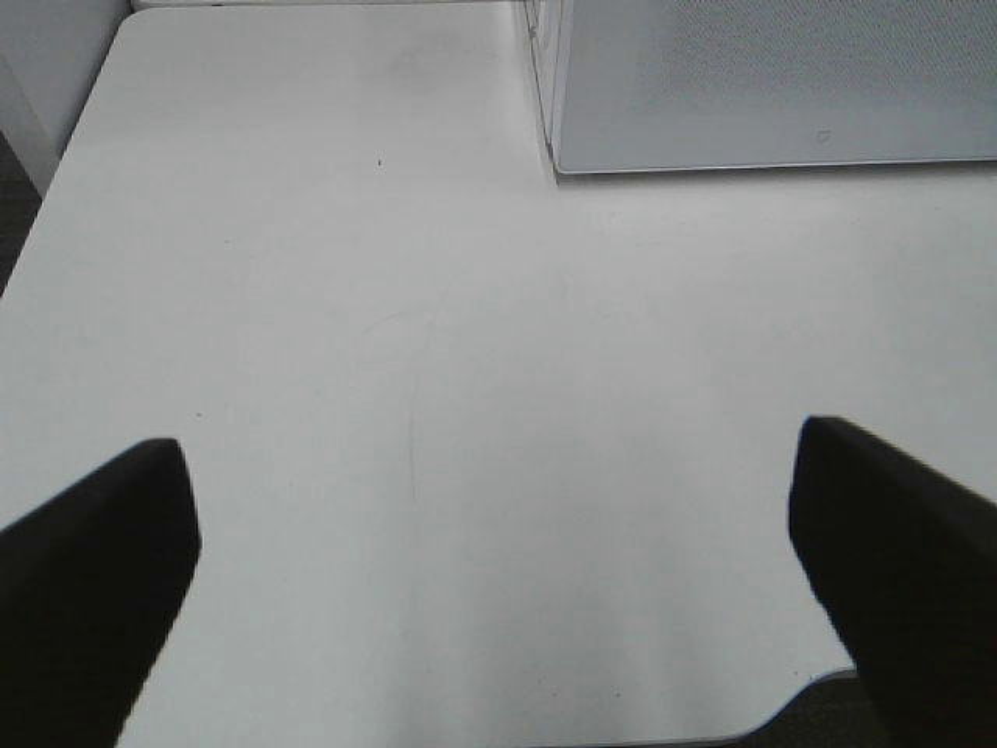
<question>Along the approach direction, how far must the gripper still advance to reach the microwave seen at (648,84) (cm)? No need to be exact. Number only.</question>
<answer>41</answer>
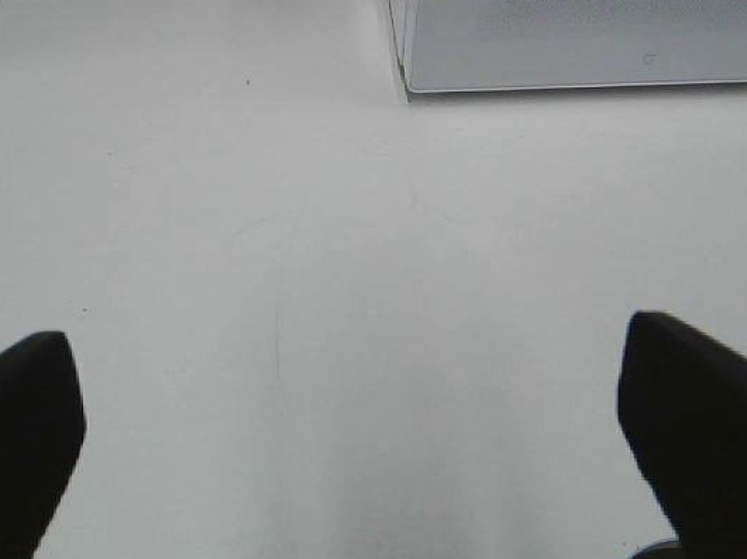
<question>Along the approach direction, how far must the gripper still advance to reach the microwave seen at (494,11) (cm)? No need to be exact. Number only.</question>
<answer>40</answer>
